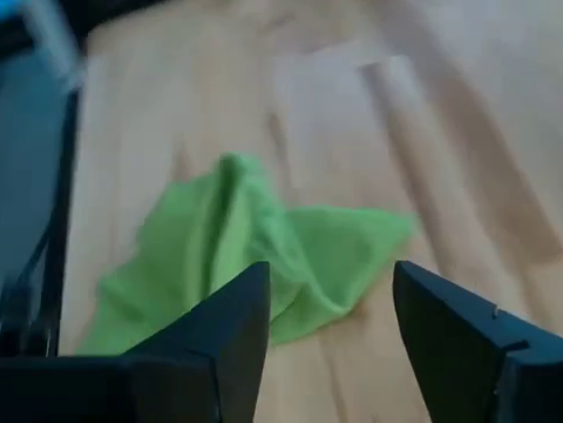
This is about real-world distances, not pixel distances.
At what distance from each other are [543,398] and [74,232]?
1.337 feet

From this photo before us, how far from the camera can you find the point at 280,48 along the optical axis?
1.363 feet

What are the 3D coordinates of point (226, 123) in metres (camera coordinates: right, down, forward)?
(-0.055, -0.088, 0.389)

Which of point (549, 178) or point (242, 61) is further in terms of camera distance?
point (242, 61)

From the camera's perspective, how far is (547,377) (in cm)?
4.8

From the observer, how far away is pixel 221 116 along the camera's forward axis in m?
0.395

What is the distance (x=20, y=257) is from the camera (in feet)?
1.230

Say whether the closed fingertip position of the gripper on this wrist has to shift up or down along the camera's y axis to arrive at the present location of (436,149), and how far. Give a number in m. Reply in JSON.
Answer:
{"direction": "up", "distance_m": 0.071}

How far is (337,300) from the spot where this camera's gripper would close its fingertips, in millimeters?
169

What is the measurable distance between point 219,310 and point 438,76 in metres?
0.346

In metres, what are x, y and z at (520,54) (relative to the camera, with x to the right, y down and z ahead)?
(0.217, -0.142, 0.333)

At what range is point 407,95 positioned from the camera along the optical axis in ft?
1.136

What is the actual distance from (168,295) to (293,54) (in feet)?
0.903

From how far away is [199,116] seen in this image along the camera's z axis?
403mm

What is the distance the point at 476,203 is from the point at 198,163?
0.823 feet

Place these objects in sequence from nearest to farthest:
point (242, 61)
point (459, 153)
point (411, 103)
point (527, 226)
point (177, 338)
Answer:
point (177, 338), point (527, 226), point (459, 153), point (411, 103), point (242, 61)

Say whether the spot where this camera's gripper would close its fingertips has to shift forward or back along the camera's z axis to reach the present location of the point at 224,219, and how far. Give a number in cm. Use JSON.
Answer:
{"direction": "forward", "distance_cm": 17.2}

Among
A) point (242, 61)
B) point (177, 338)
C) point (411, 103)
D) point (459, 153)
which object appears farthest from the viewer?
point (242, 61)

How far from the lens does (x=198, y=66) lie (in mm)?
438

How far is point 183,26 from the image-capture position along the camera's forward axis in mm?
478

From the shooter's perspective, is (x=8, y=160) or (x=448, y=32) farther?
(x=8, y=160)

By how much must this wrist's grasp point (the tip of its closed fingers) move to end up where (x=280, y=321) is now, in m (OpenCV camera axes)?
(-0.016, 0.061, 0.169)

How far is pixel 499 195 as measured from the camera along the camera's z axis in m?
0.284

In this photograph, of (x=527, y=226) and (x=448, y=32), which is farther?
(x=448, y=32)

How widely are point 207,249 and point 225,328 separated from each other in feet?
0.685

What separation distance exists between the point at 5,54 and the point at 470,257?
64.9cm

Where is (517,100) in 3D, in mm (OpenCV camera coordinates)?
(202, -95, 314)
